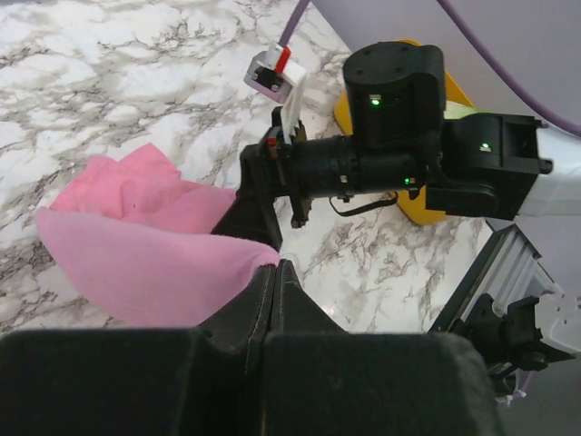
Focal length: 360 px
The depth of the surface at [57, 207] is 0.380 m.
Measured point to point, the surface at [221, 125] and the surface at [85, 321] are 0.312 m apart.
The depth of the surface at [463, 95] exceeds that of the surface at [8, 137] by 0.255 m.
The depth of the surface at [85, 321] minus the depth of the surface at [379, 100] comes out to 0.109 m.
